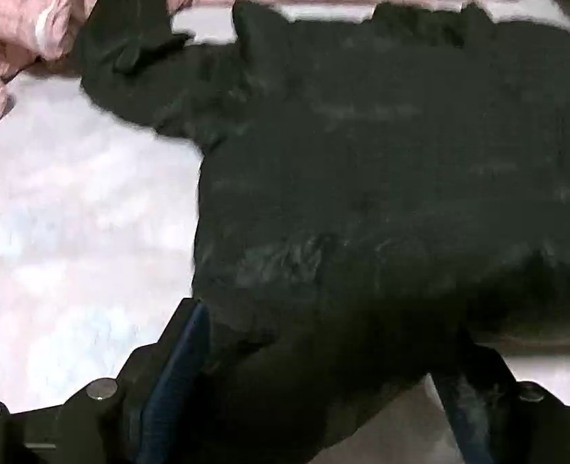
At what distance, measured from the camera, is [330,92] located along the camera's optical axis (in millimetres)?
361

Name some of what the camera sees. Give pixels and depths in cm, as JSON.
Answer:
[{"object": "pink bed sheet", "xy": [7, 289], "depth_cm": 25.0}, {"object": "large black puffer jacket", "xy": [451, 179], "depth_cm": 26.0}]

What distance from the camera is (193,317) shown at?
0.350 feet

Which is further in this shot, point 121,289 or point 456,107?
point 456,107

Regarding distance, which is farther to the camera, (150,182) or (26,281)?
(150,182)

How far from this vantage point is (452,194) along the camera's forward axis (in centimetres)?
25.0

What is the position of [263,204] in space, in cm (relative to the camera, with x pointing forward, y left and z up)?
(26.1, 1.3, 1.7)

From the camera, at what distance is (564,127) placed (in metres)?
0.285

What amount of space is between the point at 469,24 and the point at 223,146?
1.272 ft

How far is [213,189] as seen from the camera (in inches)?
11.07

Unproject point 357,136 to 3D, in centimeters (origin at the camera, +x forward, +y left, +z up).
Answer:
(30.6, -5.4, 7.1)

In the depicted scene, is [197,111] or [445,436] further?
[197,111]

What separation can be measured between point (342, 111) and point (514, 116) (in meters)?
0.149

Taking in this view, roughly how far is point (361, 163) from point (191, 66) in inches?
10.14

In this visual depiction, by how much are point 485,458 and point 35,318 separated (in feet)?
0.842

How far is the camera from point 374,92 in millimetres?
355

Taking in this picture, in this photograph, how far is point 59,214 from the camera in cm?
30.8

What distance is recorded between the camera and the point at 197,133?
1.102 ft
